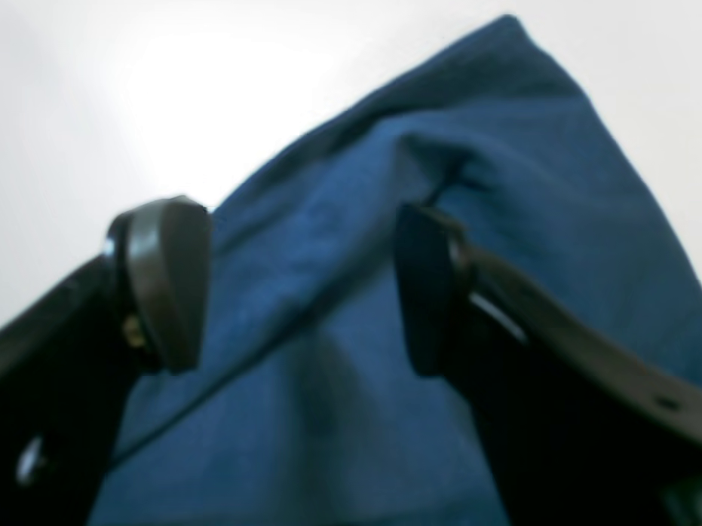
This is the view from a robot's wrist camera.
Q: Could you tell me how far apart the blue cloth at (329,307) and the spot at pixel (91,178) really are? I need it in cm.
A: 14 cm.
Q: I want to know how far the spot at pixel (83,323) is from the camera. I need it in cm.
A: 7 cm.
Q: Give the range difference of the spot at pixel (572,167) relative to the spot at pixel (194,512). I need it in cm.
A: 4 cm.
